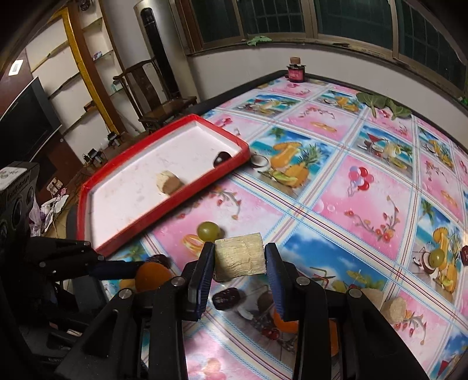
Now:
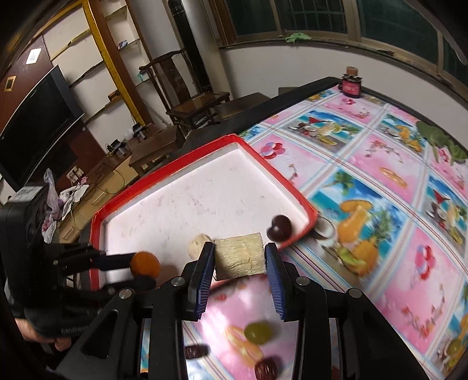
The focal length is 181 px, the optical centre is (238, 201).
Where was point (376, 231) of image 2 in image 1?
[305, 159]
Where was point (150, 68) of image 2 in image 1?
[123, 78]
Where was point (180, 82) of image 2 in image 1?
[151, 90]
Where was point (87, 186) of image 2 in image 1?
[67, 196]
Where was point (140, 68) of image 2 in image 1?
[114, 78]
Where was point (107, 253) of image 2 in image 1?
[93, 213]
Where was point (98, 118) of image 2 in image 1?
[75, 129]
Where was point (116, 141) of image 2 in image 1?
[92, 150]
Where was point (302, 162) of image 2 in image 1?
[244, 126]
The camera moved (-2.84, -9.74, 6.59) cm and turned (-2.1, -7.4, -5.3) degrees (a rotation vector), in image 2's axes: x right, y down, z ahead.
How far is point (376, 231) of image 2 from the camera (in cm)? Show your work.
Same point in image 1: (305, 159)
Lens distortion: too large to triangulate
Depth ≈ 16.8 cm
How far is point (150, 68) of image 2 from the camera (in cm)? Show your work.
Same point in image 1: (123, 78)
Lens distortion: too large to triangulate
Depth ≈ 111.6 cm
